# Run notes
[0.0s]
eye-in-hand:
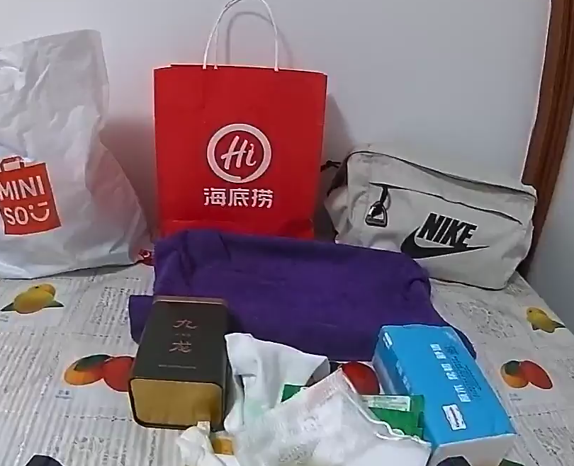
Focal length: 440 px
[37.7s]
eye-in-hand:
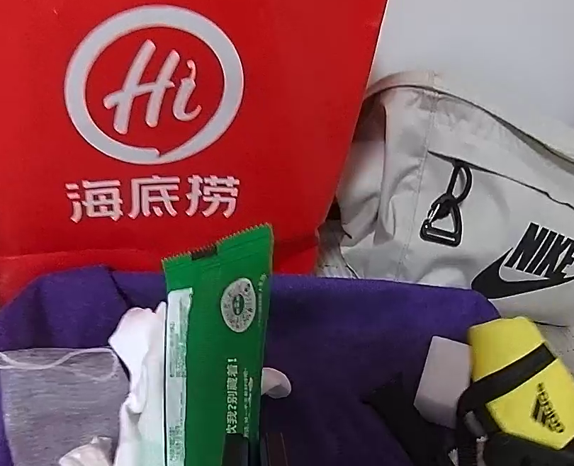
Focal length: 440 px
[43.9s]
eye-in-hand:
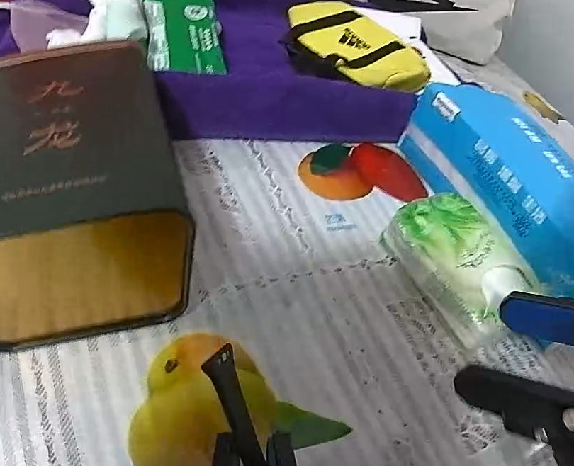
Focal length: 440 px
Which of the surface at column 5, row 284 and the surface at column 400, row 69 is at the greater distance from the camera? the surface at column 400, row 69
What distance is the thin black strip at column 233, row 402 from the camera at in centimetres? approximately 11.4 centimetres
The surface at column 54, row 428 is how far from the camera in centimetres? approximately 12.0 centimetres
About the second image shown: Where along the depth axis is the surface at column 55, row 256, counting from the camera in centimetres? approximately 24.0 centimetres
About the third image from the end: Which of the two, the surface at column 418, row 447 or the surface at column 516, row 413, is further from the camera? the surface at column 516, row 413
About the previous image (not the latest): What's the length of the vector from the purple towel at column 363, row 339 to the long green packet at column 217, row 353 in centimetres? approximately 19.9 centimetres
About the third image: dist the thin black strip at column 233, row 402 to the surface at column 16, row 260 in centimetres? approximately 7.4 centimetres
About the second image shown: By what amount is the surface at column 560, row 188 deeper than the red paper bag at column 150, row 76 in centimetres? approximately 13.7 centimetres
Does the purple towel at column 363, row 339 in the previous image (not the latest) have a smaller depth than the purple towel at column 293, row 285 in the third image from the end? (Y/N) Y
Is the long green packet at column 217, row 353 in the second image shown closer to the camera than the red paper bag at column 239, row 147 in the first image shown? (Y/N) Y
